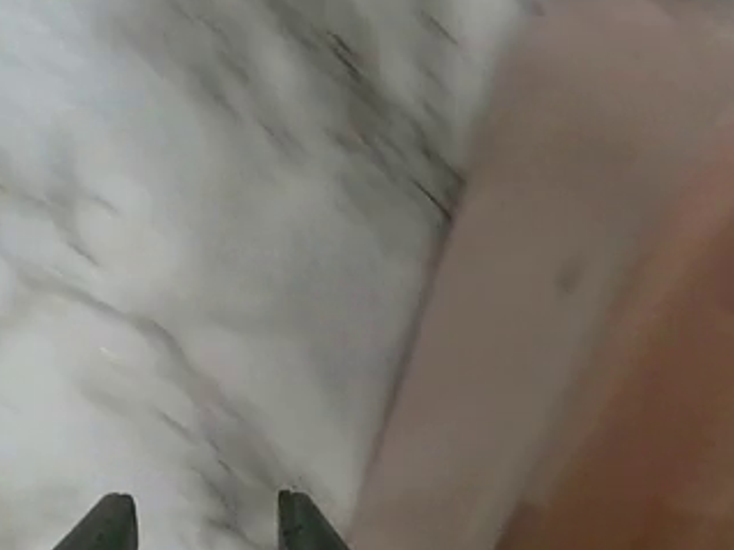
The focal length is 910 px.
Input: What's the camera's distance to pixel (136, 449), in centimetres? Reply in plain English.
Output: 23.7 centimeters.
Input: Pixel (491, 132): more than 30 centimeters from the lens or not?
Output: no
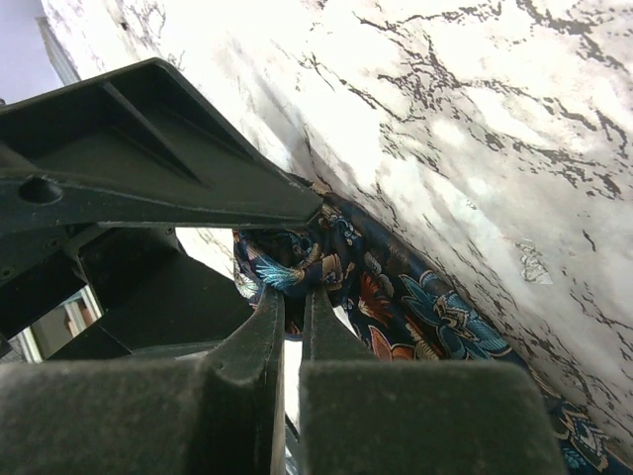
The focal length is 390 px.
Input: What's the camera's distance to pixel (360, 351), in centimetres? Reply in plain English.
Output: 8.2 centimeters.
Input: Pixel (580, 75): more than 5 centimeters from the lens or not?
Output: yes
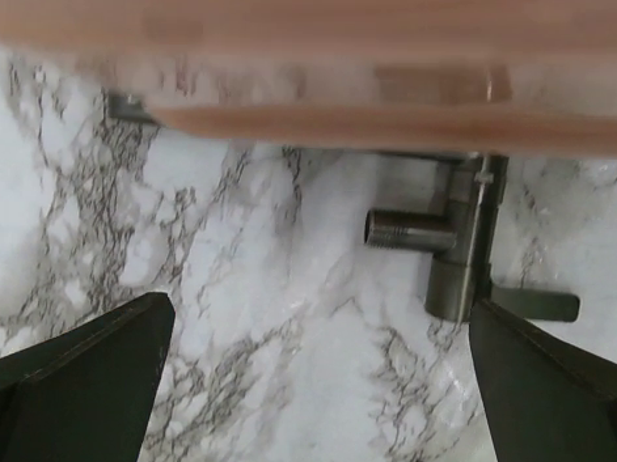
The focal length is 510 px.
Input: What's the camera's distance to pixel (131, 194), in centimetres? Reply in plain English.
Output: 28.4 centimeters.
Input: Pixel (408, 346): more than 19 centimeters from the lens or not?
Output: yes
